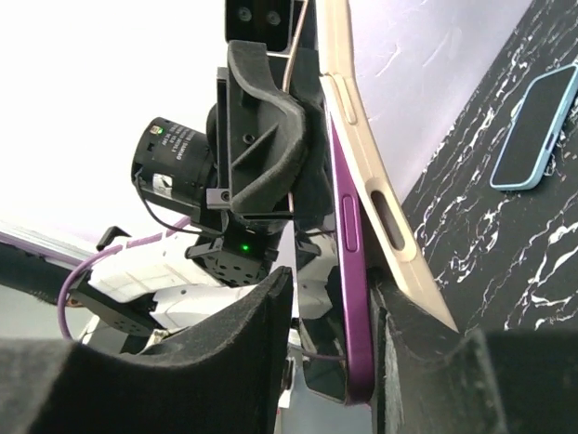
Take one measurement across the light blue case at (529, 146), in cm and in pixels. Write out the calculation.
True size ≈ 16.0 cm
Edges: (512, 191), (560, 66)
Size in the image = √((560 - 512)² + (191 - 66)²) = 134 px
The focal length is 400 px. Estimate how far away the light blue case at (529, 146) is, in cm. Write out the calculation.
Depth = focal length · true size / size in the image = 400 · 16.0 / 134 = 47.8 cm
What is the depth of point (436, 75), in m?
0.674
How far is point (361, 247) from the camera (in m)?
0.122
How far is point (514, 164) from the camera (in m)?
0.465
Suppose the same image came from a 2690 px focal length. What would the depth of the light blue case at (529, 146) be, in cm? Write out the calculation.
Depth = focal length · true size / size in the image = 2690 · 16.0 / 134 = 321.2 cm
